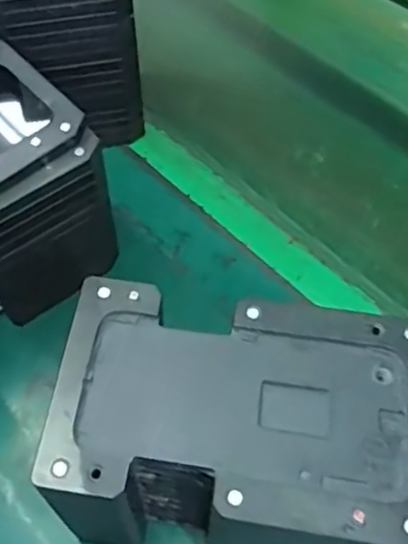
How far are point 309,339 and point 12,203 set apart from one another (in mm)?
202

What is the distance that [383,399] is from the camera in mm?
332

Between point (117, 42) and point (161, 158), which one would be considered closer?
point (117, 42)

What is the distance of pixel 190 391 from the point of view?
333 mm

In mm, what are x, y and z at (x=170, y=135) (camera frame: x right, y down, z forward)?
(-33, -135, 616)

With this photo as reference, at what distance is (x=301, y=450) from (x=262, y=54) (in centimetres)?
50.9

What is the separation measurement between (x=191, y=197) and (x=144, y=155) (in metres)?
0.066

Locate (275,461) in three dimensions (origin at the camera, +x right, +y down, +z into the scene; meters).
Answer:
(0.034, 0.090, 0.315)

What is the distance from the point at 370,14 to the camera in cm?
72.7

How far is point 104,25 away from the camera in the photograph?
48.3 cm

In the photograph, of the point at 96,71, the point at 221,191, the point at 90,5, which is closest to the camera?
the point at 90,5

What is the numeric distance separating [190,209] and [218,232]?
3.6cm

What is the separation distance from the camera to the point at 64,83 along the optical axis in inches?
20.60

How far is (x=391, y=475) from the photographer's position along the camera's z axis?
31.4cm

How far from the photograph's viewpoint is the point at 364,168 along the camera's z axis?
23.99 inches

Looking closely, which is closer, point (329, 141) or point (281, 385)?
point (281, 385)

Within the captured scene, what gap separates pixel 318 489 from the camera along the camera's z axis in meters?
0.308

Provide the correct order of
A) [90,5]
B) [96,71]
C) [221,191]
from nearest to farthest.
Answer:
1. [90,5]
2. [96,71]
3. [221,191]

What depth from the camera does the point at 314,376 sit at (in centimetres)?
33.6

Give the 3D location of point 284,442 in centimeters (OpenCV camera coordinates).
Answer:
(3.9, 8.2, 32.1)

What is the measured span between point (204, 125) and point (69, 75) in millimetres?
161

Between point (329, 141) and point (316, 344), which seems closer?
point (316, 344)
